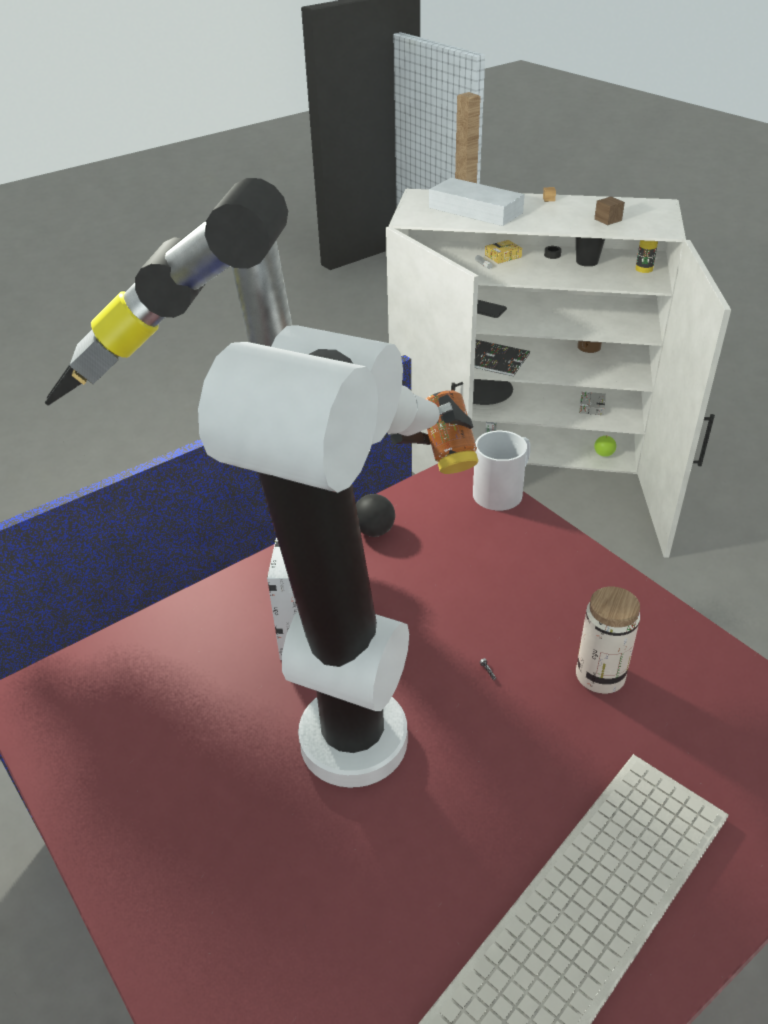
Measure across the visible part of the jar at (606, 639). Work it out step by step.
Real size ≈ 6.8 cm
Edges: (582, 634), (633, 645)
Apparent size = √((633 − 582)² + (645 − 634)²) = 52 px
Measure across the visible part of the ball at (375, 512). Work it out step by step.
Real size ≈ 6.8 cm
Edges: (373, 494), (379, 535)
Apparent size = √((379 − 373)² + (535 − 494)²) = 41 px
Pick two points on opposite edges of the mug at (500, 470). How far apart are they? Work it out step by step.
Real size ≈ 13.7 cm
Edges: (498, 509), (504, 431)
Apparent size = √((504 − 498)² + (509 − 431)²) = 78 px
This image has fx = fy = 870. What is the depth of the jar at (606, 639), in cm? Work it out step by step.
Depth = focal length × real size ÷ apparent size = 870 × 6.8 ÷ 52 = 113.8 cm
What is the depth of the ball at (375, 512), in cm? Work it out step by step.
Depth = focal length × real size ÷ apparent size = 870 × 6.8 ÷ 41 = 144.3 cm
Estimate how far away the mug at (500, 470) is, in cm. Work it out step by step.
Depth = focal length × real size ÷ apparent size = 870 × 13.7 ÷ 78 = 152.8 cm
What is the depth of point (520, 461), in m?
1.473
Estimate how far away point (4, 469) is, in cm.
279.3
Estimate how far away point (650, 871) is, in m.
1.003
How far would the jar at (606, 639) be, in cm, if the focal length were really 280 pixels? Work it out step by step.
Depth = focal length × real size ÷ apparent size = 280 × 6.8 ÷ 52 = 36.6 cm
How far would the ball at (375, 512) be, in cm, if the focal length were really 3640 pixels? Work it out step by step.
Depth = focal length × real size ÷ apparent size = 3640 × 6.8 ÷ 41 = 603.7 cm
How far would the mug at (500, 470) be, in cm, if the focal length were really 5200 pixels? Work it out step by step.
Depth = focal length × real size ÷ apparent size = 5200 × 13.7 ÷ 78 = 913.3 cm
